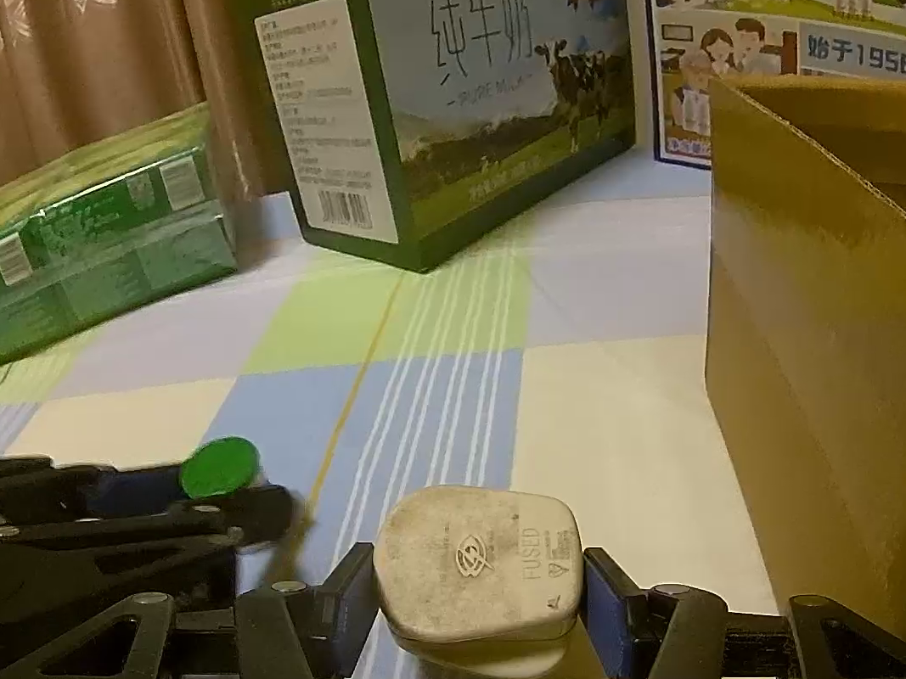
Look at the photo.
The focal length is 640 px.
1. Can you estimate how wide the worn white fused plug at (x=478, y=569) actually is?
1.7 in.
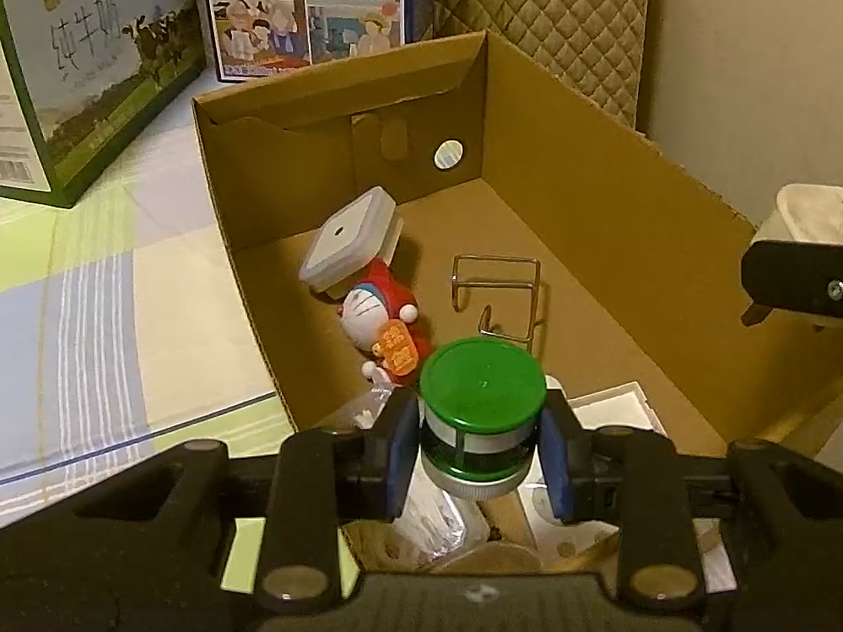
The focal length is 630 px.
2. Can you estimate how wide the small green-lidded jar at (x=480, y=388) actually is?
1.0 in.
